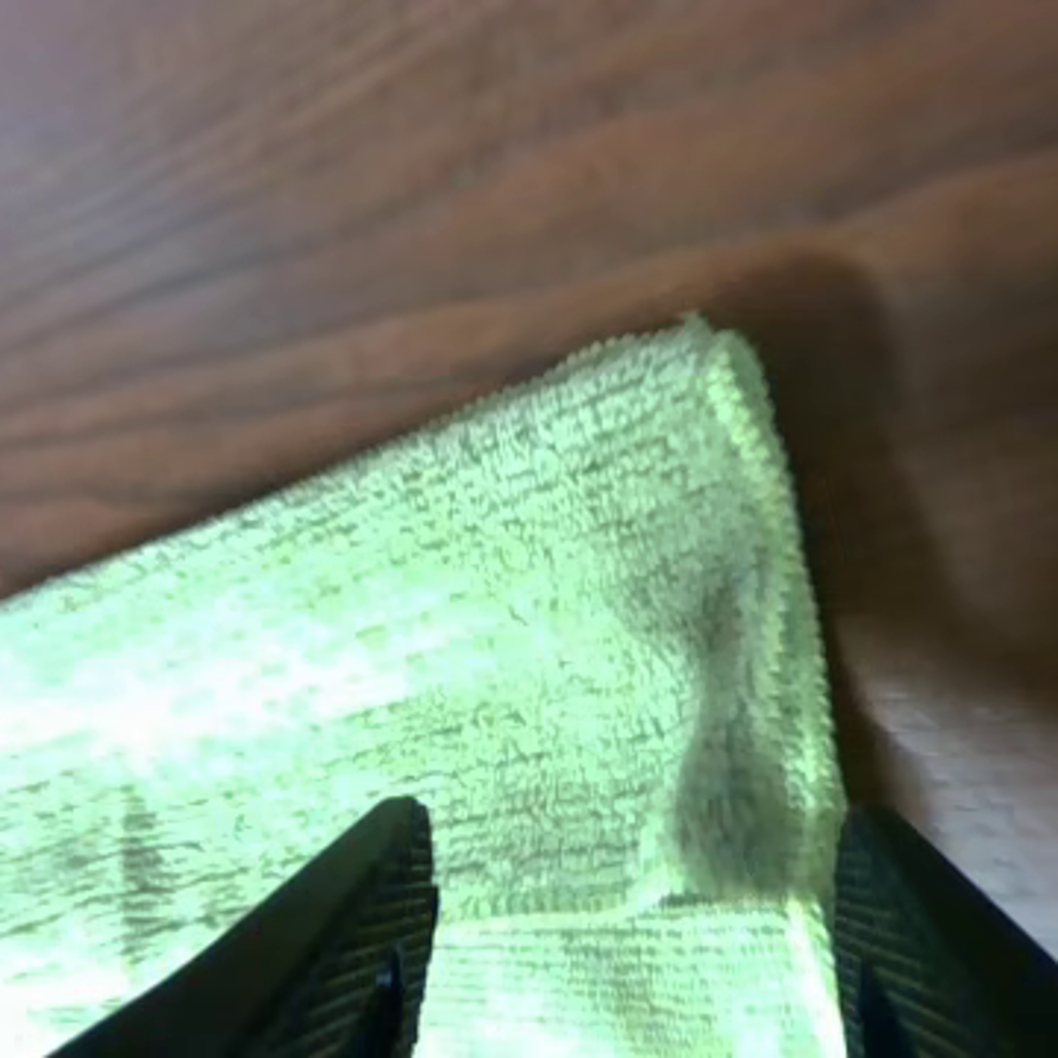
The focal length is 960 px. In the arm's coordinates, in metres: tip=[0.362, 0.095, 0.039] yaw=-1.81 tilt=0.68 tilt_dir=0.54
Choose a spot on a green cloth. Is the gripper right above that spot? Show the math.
Green cloth: pixel (492, 630)
Going straight down, the gripper lands at: (734, 814)
Error right in the picture: about -0.040 m
Error up in the picture: about 0.021 m
Picture right, in the arm's axes = (cos(yaw), sin(yaw)) = (cos(-1.81), sin(-1.81)) = (-0.237, -0.972)
Picture up, in the arm's axes = (-sin(yaw), cos(yaw)) = (0.972, -0.237)
Move = error right * picture right + error up * picture up = -0.040 * (-0.237, -0.972) + 0.021 * (0.972, -0.237) = (0.030, 0.034) m
Target = tip + move = (0.362, 0.095) + (0.030, 0.034) = (0.392, 0.129) m
Length of the move = sqrt(0.030^2 + 0.034^2) = 0.045 m
Lined up (within 0.02 m)? 0.045 >= 0.02, so no
